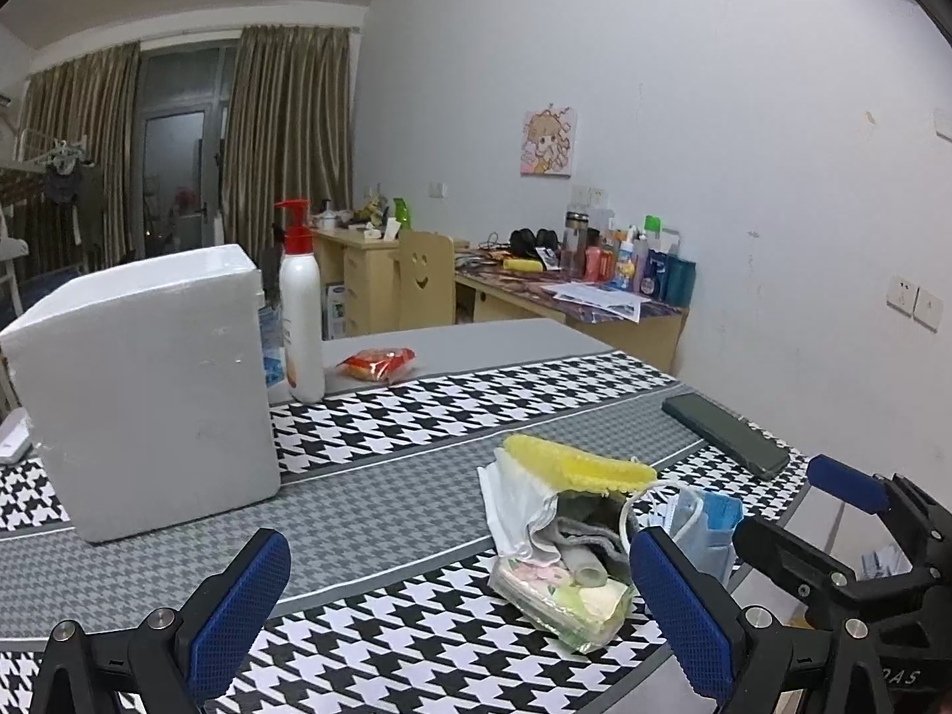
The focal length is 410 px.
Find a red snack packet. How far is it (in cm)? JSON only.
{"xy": [373, 366], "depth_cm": 44.1}
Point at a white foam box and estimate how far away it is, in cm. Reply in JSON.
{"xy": [137, 369], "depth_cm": 17.5}
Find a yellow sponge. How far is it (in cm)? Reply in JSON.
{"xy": [568, 468], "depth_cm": 20.4}
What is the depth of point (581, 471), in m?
0.204
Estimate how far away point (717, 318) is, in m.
1.024
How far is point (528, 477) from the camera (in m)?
0.228
